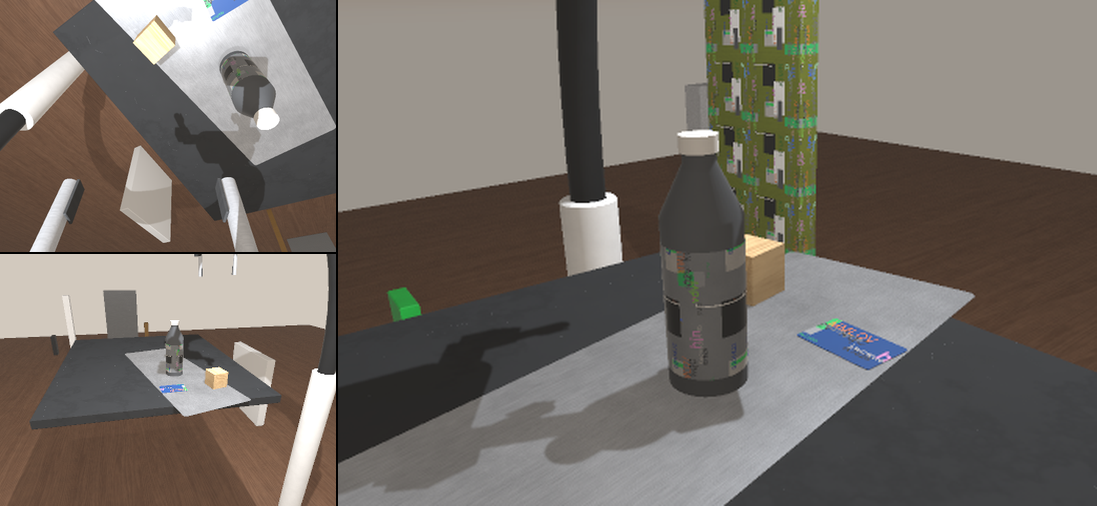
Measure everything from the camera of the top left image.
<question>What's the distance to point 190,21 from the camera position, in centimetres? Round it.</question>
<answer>38</answer>
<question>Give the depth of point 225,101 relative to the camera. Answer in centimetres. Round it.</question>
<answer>49</answer>
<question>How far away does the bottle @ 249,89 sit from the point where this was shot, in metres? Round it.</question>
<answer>0.30</answer>
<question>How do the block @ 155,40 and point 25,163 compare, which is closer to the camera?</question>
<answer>block @ 155,40</answer>
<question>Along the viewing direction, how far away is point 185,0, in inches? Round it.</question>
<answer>14</answer>
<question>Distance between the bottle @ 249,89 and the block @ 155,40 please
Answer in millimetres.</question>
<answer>183</answer>
